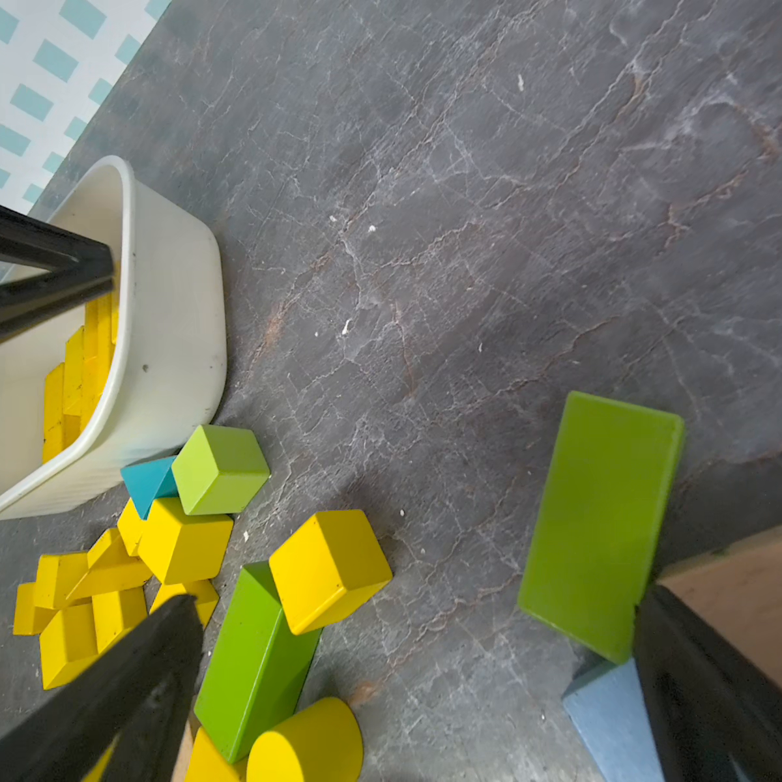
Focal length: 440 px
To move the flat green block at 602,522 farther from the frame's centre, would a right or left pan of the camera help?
Left
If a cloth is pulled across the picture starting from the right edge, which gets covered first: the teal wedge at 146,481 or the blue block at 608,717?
The blue block
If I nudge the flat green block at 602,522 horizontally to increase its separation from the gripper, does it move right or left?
Right
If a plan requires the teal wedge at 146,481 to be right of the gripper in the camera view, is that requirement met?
No
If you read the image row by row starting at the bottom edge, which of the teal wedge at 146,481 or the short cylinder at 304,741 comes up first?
The short cylinder
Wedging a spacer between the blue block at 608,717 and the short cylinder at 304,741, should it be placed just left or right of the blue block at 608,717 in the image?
Left
